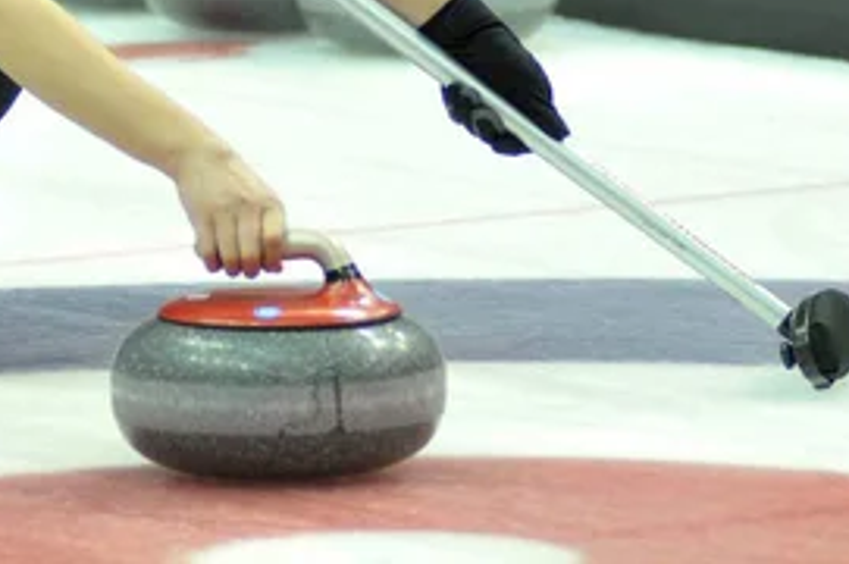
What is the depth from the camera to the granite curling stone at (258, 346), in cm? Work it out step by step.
Edges: (111, 367), (447, 370)
Real span parallel to the image plane ~ 24.7 cm
Span in the image = sqrt((447 - 111)**2 + (370 - 367)**2) = 336 px
Focal length ~ 8300 px
Depth = focal length * real span / span in the image = 8300 * 24.7 / 336 = 610.1 cm
